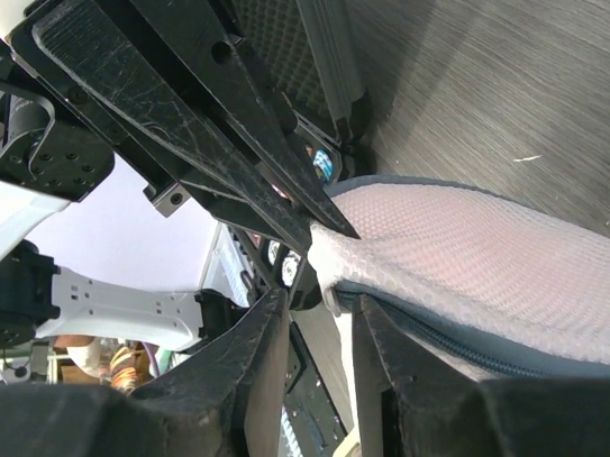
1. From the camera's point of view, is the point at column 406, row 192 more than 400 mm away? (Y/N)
N
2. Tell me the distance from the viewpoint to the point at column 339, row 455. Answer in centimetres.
About 43.4 cm
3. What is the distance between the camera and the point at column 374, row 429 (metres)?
About 0.087 m
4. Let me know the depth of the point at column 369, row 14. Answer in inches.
About 22.7 in
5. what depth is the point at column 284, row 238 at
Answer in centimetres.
About 17.9 cm
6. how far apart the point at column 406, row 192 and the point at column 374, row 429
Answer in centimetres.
About 14.0 cm
